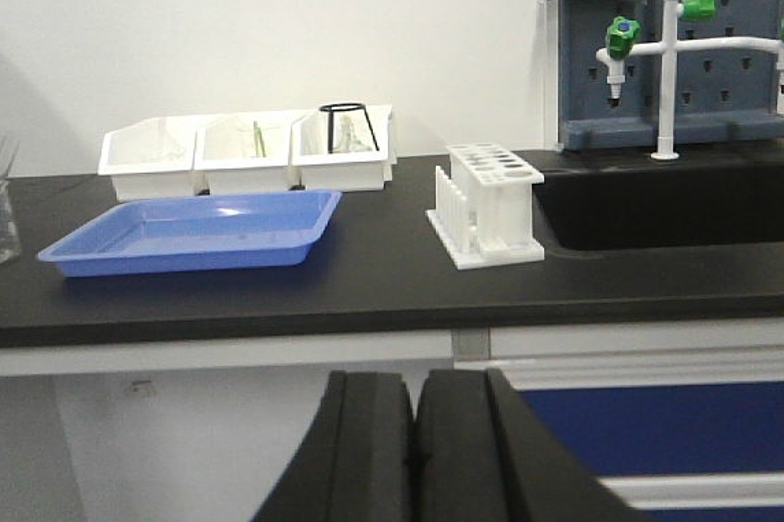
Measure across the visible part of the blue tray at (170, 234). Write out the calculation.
Physical size ≈ 32.7 cm
Endpoints: (58, 241), (325, 225)
Size in pixels = √((325 - 58)² + (241 - 225)²) = 267 px
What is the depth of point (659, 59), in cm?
124.4
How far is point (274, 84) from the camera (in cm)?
132.8
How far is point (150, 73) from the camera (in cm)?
133.5
